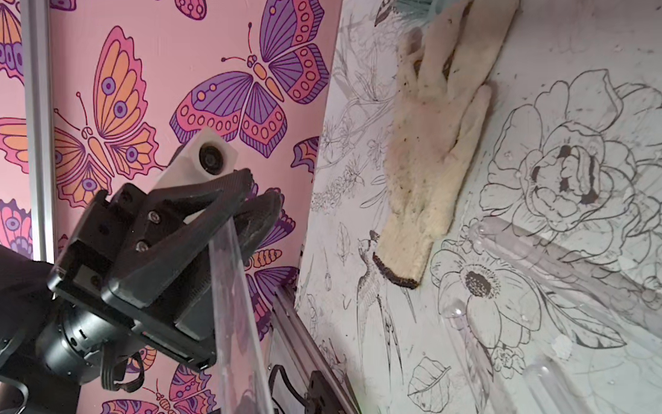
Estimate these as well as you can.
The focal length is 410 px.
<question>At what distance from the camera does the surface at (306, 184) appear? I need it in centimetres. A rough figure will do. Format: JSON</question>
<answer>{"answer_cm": 70}</answer>
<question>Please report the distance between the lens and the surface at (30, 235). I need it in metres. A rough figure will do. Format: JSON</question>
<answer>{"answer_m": 0.55}</answer>
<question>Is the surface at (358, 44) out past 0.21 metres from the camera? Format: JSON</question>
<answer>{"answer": true}</answer>
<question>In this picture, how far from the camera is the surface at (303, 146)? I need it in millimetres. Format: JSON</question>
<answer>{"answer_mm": 678}</answer>
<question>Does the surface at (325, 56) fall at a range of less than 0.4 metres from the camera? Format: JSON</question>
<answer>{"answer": false}</answer>
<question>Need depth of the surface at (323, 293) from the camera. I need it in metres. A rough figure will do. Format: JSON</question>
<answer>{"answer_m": 0.54}</answer>
